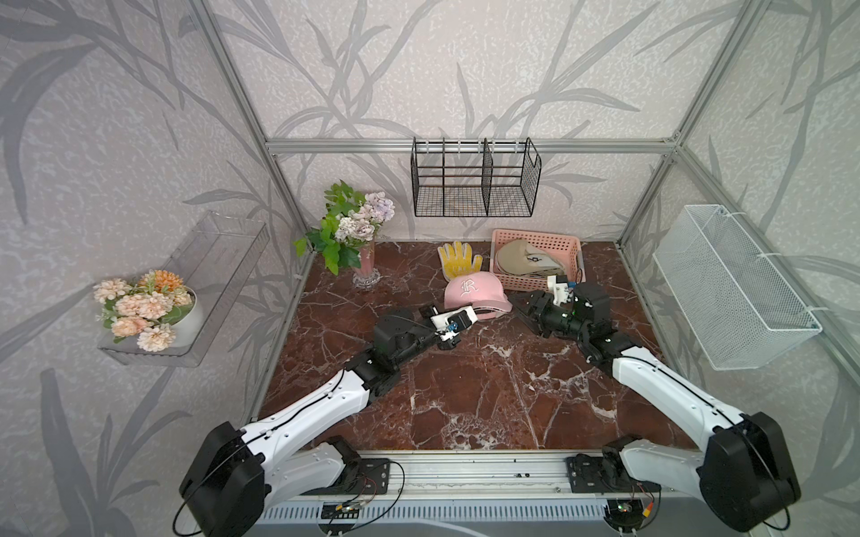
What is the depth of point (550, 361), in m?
0.936
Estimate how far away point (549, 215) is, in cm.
120.1
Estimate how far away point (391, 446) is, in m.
0.790
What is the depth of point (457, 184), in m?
1.089
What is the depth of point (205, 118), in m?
0.761
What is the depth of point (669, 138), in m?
0.953
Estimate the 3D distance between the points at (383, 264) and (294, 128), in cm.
49.2
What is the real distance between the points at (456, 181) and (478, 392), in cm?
65.4
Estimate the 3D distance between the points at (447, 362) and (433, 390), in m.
0.088
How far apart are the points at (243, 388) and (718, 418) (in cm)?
103.8
